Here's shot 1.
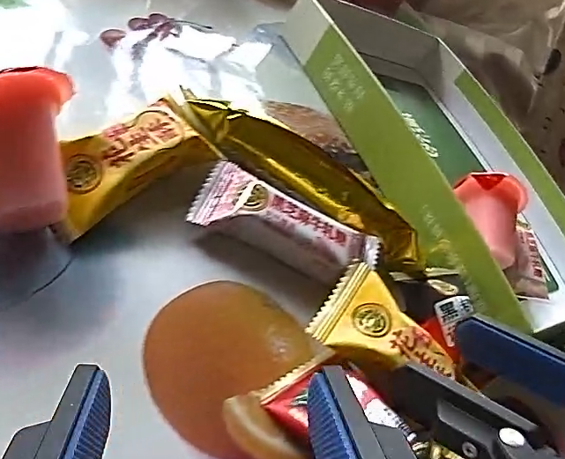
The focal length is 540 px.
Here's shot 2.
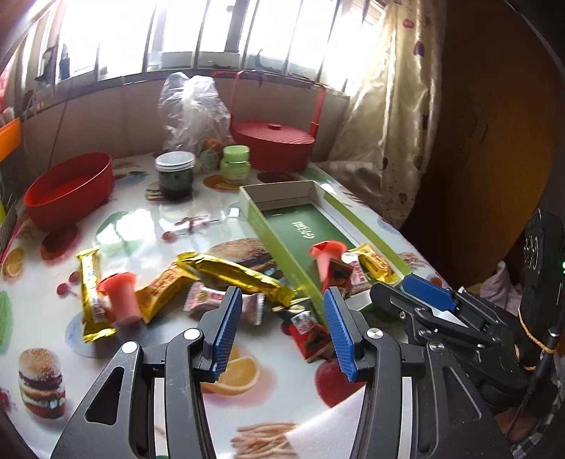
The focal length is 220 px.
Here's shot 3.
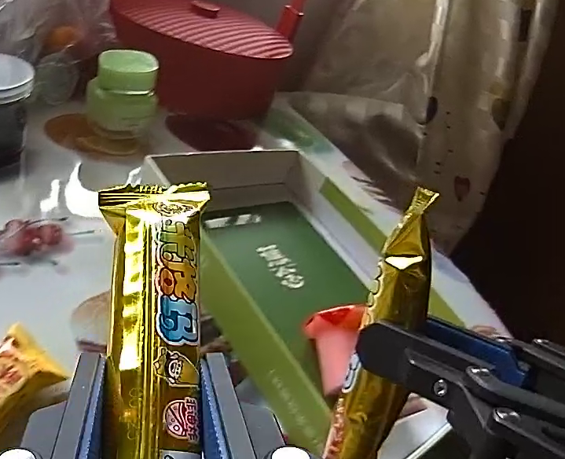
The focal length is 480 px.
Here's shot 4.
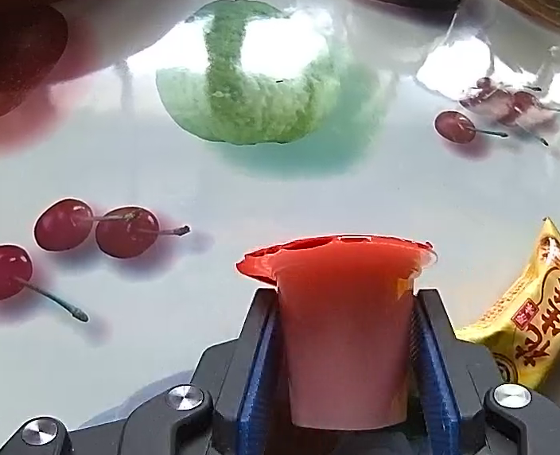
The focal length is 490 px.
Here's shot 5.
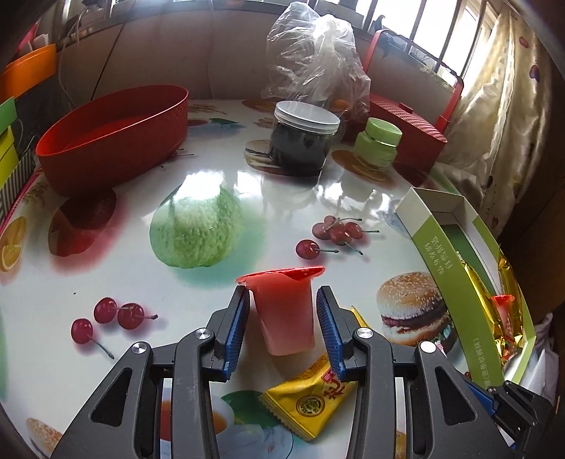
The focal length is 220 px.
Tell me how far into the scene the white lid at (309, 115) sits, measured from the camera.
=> 194 millimeters.
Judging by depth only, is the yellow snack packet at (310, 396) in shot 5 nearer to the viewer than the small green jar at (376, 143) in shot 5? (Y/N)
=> Y.
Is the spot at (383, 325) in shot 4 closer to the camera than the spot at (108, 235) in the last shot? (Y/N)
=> Y.
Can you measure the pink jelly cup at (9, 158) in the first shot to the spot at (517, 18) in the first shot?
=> 861 millimeters.
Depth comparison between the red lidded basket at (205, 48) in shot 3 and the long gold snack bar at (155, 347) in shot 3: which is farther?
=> The red lidded basket.
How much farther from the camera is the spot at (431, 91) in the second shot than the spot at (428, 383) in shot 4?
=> 385 millimeters.
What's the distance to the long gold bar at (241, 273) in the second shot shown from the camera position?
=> 223 millimeters.
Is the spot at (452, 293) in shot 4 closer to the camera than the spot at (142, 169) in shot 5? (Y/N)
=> Y.
